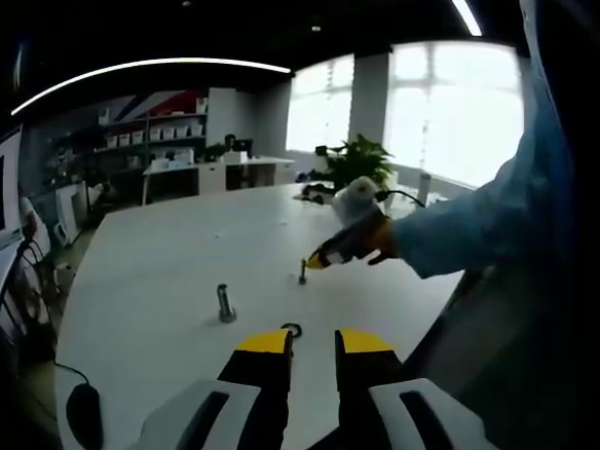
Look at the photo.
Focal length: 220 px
Please report the distance between the lens and point (382,82). Give it in metres. Just the number.
2.33

i need the depth for point (290,146)
Give it in metres. Just the number.
4.36

depth of point (311,279)
Give it in metres. Just the number.
0.47

